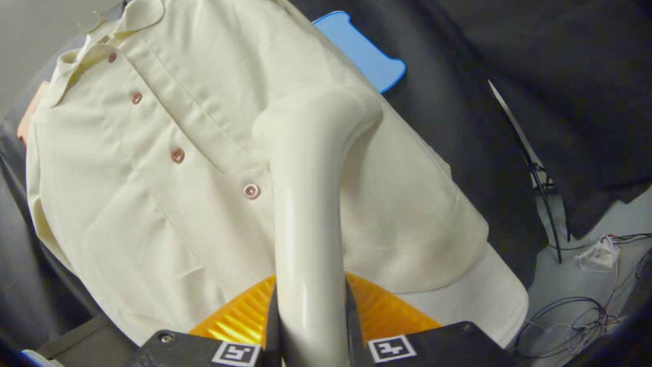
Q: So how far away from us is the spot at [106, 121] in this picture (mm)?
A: 202 millimeters.
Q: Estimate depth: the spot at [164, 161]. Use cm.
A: 20.2 centimeters.
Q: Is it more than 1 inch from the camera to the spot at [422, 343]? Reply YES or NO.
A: YES.
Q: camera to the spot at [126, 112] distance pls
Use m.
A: 0.205 meters.
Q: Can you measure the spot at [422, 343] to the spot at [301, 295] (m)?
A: 0.057 meters.
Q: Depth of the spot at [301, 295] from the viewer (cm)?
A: 10.5 centimeters.
